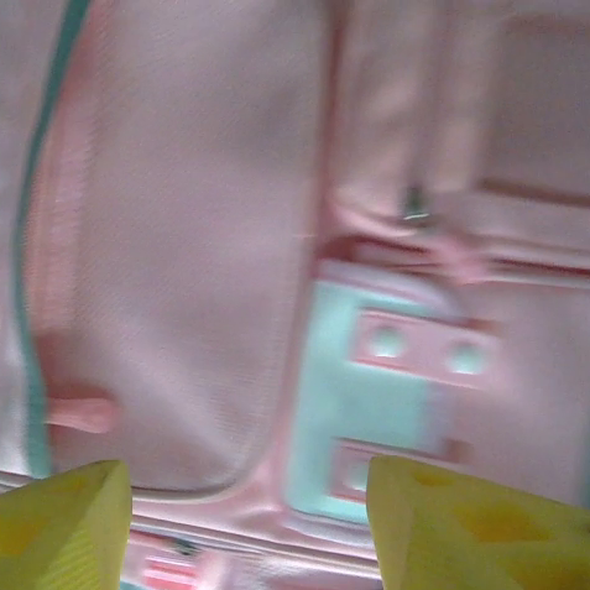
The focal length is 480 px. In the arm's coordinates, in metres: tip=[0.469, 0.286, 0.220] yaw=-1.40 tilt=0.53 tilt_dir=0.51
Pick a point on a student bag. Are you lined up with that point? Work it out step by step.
Student bag: pixel (177, 224)
Where the gripper would land: (294, 402)
Gap right in the picture ≈ -0.045 m
Gap up in the picture ≈ 0.072 m
Picture right, in the arm's axes = (cos(yaw), sin(yaw)) = (cos(-1.40), sin(-1.40)) = (0.170, -0.985)
Picture up, in the arm's axes = (-sin(yaw), cos(yaw)) = (0.985, 0.170)
Move = gap right × picture right + gap up × picture up = -0.045 × (0.170, -0.985) + 0.072 × (0.985, 0.170) = (0.063, 0.057) m
New position = tip + move = (0.469, 0.286) + (0.063, 0.057) = (0.532, 0.343) m
Distance to move = √(0.063² + 0.057²) = 0.085 m
Lined up (within 0.02 m)? 0.085 ≥ 0.02, so no
